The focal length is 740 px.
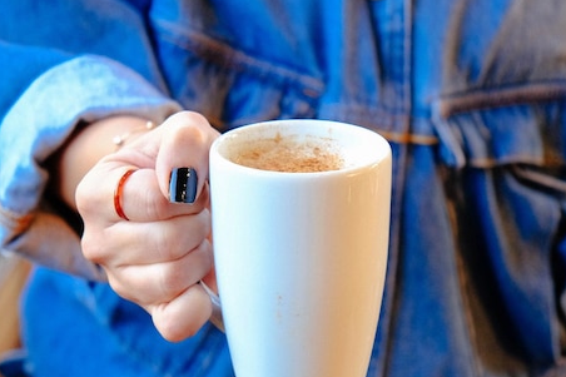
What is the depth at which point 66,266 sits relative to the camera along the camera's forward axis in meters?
0.62

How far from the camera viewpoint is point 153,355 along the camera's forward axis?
720 millimetres

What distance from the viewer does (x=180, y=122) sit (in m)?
0.44

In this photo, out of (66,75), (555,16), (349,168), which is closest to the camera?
(349,168)

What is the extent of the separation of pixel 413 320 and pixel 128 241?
33cm

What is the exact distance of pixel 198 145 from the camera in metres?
0.43

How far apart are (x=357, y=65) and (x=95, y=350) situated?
39cm

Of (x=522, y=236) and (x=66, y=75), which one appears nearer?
(x=66, y=75)

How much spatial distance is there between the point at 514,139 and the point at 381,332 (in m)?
0.22

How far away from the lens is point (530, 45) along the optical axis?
701 mm

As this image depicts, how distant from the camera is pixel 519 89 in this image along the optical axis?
72 centimetres

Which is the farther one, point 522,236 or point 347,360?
point 522,236

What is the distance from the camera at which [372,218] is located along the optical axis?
0.42m

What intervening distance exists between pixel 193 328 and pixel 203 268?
0.13 ft

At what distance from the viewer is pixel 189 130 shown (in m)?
0.43

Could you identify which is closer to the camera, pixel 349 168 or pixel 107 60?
pixel 349 168

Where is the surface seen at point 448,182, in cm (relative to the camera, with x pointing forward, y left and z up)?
(71, -16, 1)

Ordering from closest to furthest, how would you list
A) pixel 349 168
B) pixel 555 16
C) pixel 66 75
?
pixel 349 168 → pixel 66 75 → pixel 555 16

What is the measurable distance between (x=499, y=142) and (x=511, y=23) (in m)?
0.11

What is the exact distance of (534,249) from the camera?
0.74 meters

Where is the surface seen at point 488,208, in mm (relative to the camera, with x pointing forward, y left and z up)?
(714, -196, -19)

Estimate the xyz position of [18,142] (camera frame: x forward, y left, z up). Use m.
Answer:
(0.58, 0.21, 0.04)

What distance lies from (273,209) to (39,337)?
0.50 m
